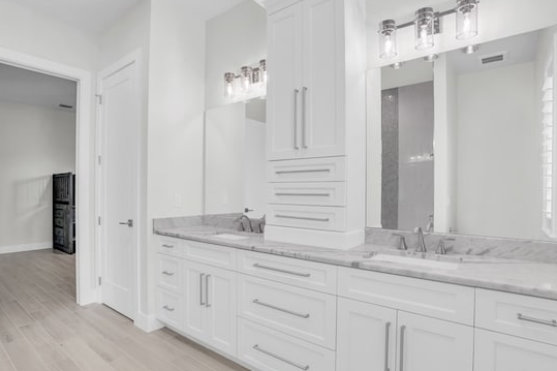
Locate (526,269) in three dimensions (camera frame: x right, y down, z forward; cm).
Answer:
(111, 38, 150)

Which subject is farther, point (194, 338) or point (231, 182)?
point (231, 182)

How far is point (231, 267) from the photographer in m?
2.14

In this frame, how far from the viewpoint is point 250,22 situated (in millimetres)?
2898

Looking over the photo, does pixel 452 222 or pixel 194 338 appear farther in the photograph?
pixel 194 338

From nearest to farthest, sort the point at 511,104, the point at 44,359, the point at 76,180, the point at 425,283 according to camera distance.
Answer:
1. the point at 425,283
2. the point at 511,104
3. the point at 44,359
4. the point at 76,180

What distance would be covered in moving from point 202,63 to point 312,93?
1.59 m

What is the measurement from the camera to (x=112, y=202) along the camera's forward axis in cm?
316

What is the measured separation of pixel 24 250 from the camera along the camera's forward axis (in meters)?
5.98

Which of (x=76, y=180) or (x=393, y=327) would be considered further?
(x=76, y=180)

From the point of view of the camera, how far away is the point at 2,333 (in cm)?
258

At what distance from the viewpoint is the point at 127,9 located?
9.91ft

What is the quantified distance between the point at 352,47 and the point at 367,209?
1.03 m

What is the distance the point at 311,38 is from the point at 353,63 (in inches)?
12.5

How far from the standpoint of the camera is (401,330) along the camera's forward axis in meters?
1.47

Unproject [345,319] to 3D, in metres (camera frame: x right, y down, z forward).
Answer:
(0.34, 0.67, 1.64)

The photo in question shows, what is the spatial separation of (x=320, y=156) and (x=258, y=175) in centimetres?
70

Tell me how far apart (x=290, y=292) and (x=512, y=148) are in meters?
1.41

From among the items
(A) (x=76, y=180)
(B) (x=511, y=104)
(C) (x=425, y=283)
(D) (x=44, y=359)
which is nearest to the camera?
(C) (x=425, y=283)

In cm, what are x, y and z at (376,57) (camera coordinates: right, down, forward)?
(64, -84, 218)

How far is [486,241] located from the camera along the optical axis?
179cm

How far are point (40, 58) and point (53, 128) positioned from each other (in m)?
4.11

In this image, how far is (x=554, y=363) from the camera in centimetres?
118
